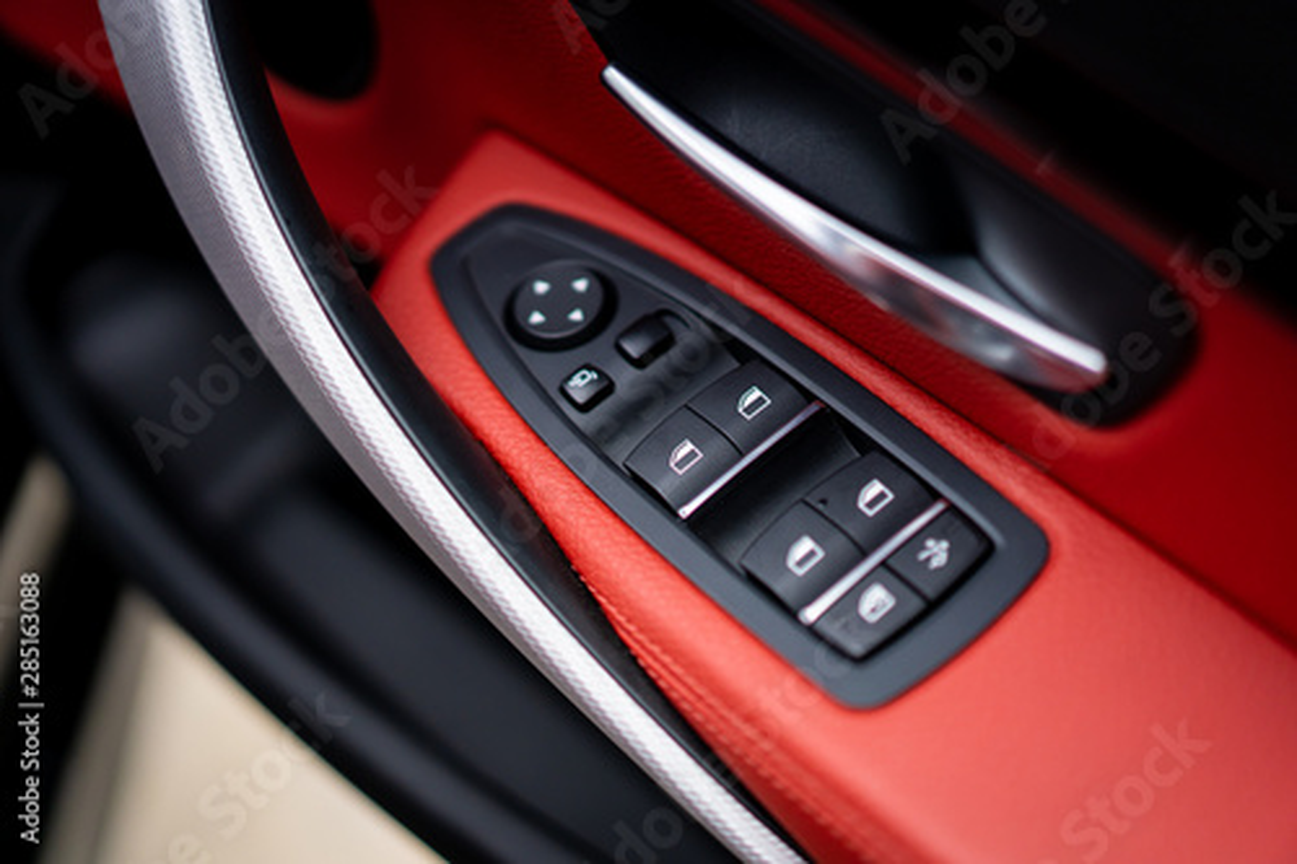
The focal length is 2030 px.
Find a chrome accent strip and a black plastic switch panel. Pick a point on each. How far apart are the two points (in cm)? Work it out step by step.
Chrome accent strip: at (885, 263), depth ≈ 50.0 cm
Black plastic switch panel: at (722, 416), depth ≈ 52.1 cm
Offset in the image plane ≈ 5.5 cm
Depth offset = 52.1 − 50.0 = 2.1 cm
Distance = √(offset in the image plane² + depth offset²) = √(5.5² + 2.1²) = 5.9 cm
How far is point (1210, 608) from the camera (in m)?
0.494
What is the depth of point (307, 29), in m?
0.630
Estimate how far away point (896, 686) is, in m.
0.487
